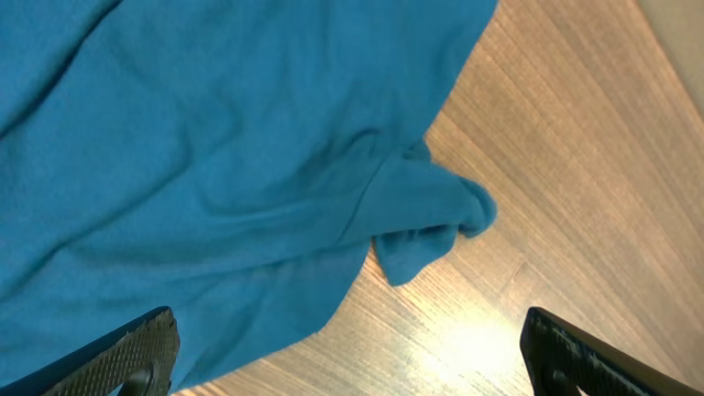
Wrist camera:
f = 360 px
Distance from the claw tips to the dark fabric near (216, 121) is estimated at 15.6 centimeters.
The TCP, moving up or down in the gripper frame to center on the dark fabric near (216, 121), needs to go 2.2 centimeters up.
